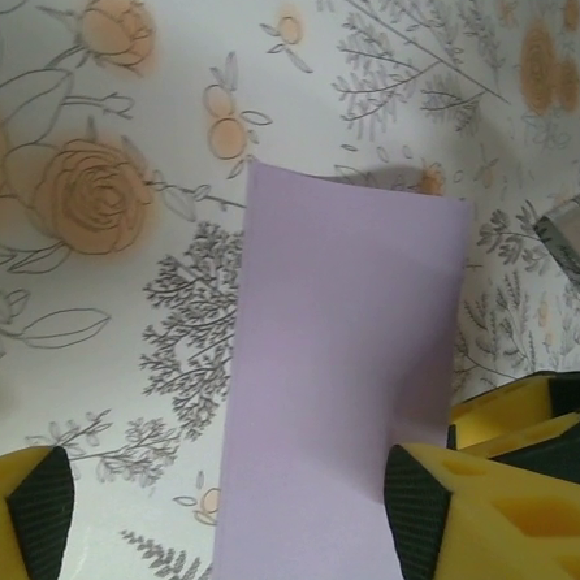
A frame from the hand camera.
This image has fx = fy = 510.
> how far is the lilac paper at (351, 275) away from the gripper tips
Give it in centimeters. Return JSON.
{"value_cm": 10}
